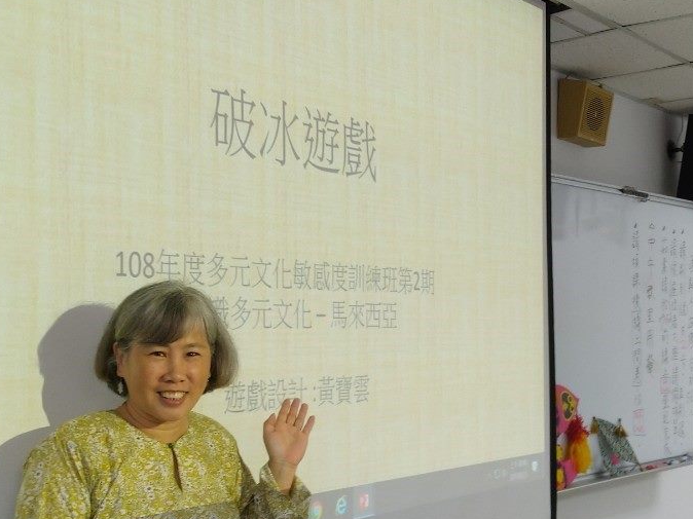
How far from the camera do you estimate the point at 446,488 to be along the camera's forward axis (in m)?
2.49

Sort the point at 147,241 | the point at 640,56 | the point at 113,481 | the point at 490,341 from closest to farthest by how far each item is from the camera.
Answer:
1. the point at 113,481
2. the point at 147,241
3. the point at 490,341
4. the point at 640,56

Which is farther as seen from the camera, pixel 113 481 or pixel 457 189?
pixel 457 189

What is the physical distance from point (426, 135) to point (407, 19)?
0.99ft

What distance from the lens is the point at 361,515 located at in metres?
2.24

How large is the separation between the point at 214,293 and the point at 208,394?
0.68 feet

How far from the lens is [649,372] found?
4.14 m

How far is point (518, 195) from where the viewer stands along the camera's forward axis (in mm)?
2845

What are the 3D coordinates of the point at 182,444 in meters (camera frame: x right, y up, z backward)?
(-0.29, -0.33, -1.64)

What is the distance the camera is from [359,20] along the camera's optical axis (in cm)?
232

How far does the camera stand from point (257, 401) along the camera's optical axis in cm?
201

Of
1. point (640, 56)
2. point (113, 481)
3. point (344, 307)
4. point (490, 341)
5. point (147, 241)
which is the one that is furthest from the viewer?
point (640, 56)

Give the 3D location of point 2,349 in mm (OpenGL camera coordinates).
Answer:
(-582, -155, -1606)

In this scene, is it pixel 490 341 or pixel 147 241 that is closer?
pixel 147 241

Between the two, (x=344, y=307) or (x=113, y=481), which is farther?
(x=344, y=307)

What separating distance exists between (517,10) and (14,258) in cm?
187

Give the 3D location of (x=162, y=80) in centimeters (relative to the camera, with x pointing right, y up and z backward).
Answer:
(-36, 35, -188)

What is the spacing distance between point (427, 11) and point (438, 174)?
0.44 meters

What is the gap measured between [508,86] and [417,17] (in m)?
0.45

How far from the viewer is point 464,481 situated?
256 cm

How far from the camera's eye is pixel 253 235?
202 cm

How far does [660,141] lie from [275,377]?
313cm

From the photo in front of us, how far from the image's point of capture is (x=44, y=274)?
65.7 inches
